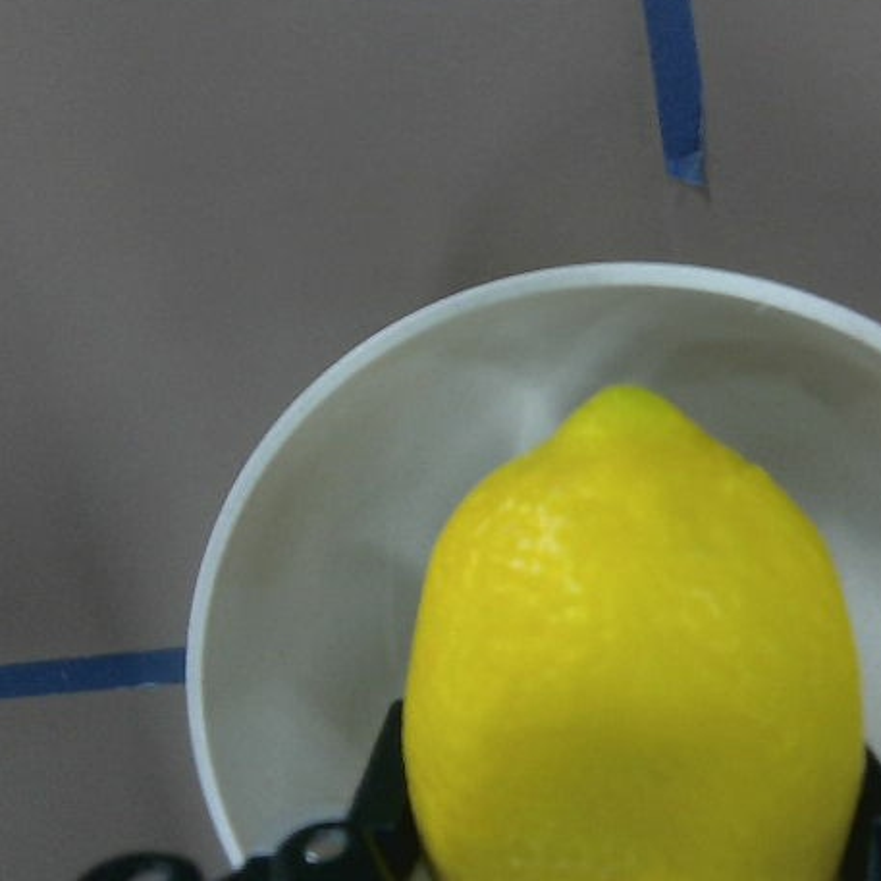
The gap between the jaw tips and the lemon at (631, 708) is about 4.7 cm.
